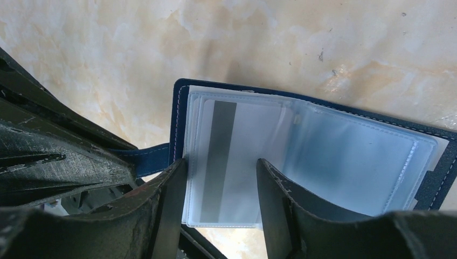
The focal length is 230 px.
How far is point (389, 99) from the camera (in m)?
0.121
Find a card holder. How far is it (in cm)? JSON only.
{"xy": [356, 159], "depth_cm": 13.0}
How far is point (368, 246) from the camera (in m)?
0.039
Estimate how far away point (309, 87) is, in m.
0.140
